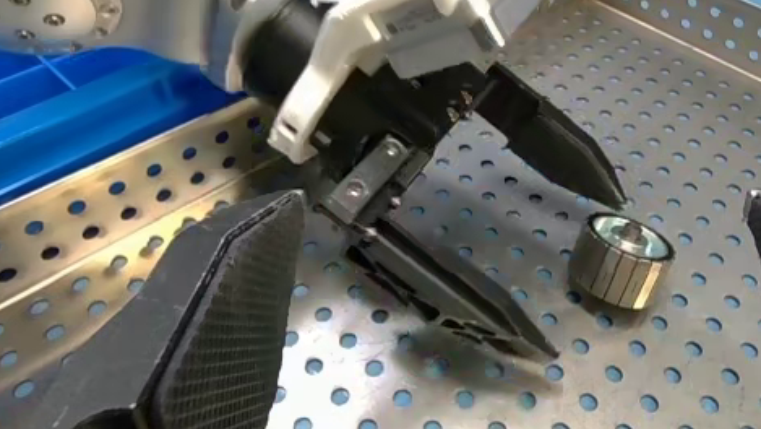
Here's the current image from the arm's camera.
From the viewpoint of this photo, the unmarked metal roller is twenty-three centimetres away.
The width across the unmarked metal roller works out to three centimetres.
